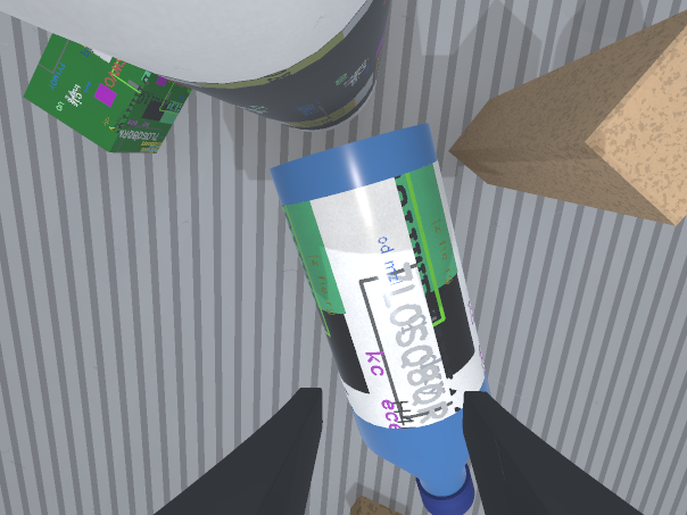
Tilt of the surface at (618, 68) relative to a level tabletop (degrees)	90 deg
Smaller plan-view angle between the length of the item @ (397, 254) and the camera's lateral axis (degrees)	73 deg
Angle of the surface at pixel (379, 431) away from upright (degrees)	54 deg
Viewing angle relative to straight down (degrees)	17 deg
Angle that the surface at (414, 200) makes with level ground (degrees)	32 deg
